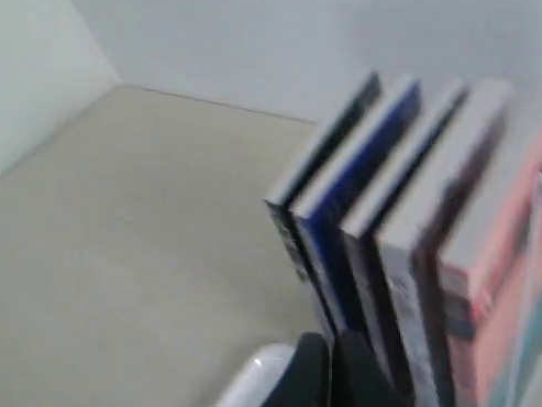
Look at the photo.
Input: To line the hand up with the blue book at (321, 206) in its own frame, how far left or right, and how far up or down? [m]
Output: 0.004 m left, 0.031 m down
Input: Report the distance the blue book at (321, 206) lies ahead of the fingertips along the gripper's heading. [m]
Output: 0.209 m
